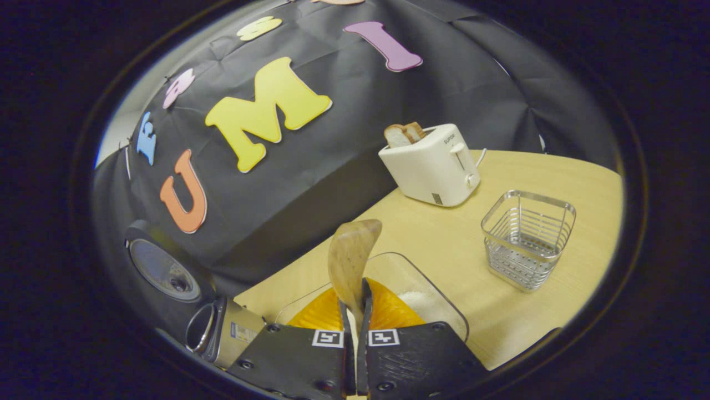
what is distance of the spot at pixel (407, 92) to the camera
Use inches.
16.2 inches
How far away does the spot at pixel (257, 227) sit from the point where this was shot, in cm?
54.6 centimeters
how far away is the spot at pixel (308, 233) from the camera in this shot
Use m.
0.595 meters
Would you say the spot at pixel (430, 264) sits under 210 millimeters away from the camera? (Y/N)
N
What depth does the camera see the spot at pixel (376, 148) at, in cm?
49.3 centimeters
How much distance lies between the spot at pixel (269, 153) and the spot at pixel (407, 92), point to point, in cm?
46.3 centimeters
